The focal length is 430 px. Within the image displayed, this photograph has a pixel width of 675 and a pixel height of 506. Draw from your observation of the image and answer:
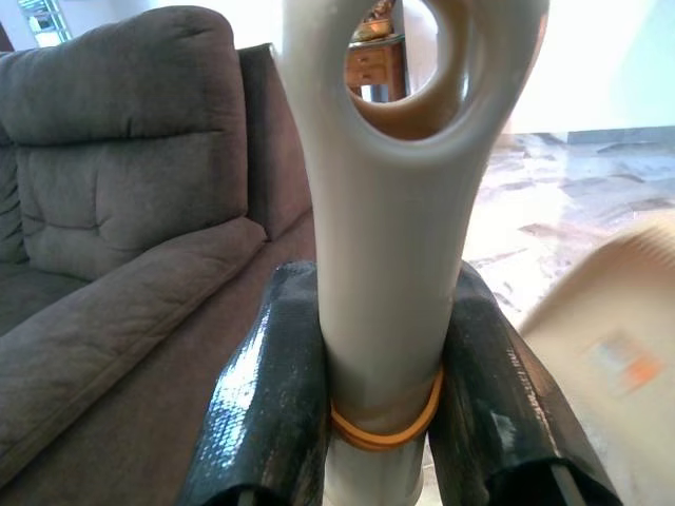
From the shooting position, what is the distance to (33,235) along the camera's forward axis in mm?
1127

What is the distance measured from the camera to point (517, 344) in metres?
0.062

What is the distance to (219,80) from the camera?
0.818 meters

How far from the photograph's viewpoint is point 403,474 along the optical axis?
0.080 meters

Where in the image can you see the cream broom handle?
(396, 212)

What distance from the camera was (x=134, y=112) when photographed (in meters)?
0.829

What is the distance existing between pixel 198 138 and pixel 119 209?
0.239m

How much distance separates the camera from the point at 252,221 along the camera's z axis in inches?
35.65

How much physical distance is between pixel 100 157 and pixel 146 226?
0.204 m

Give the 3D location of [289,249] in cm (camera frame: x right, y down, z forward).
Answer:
(-11.8, -0.5, 97.2)

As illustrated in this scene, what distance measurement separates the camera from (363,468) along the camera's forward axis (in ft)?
0.246

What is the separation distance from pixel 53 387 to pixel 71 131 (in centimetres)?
62.8

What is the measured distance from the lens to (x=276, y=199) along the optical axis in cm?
94.6

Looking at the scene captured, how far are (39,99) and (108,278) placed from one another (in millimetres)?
484

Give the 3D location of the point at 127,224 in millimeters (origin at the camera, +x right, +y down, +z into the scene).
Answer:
(-445, -58, 887)

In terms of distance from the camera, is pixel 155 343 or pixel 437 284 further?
pixel 155 343

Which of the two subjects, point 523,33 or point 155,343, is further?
point 155,343

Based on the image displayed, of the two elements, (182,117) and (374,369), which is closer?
(374,369)
